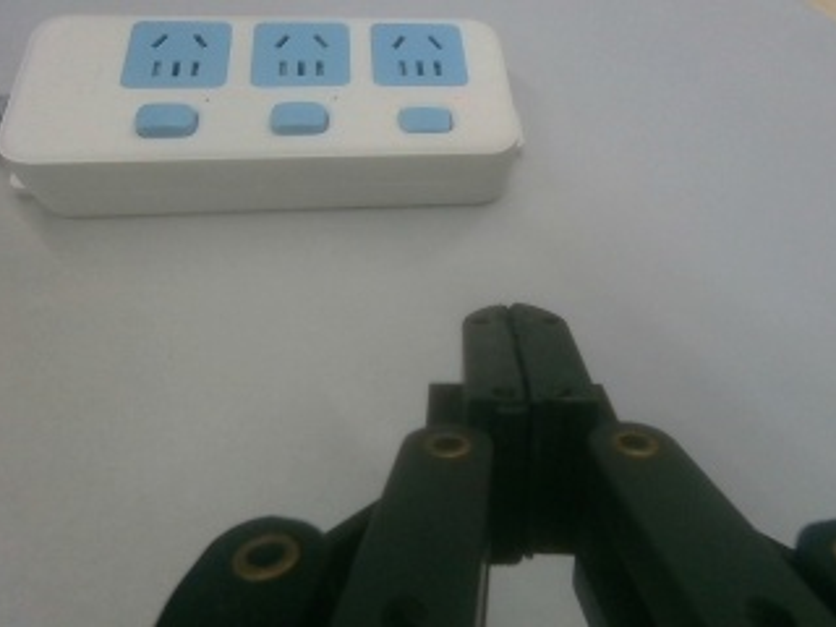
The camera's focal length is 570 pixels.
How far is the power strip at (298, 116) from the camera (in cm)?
18.6
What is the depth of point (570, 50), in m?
0.26
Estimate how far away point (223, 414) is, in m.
0.17
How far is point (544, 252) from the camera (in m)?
0.21
